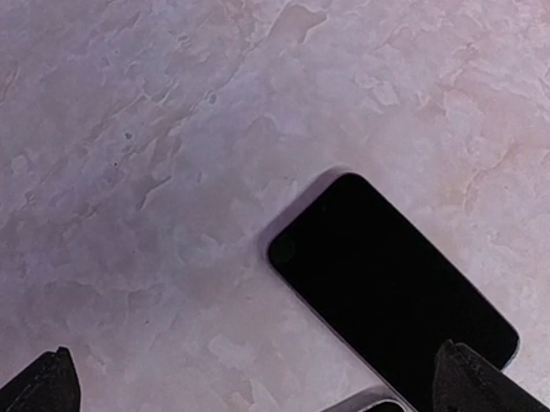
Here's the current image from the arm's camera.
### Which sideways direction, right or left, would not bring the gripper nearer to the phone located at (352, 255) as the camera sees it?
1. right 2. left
2. left

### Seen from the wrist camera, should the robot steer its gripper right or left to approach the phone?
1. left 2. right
2. right

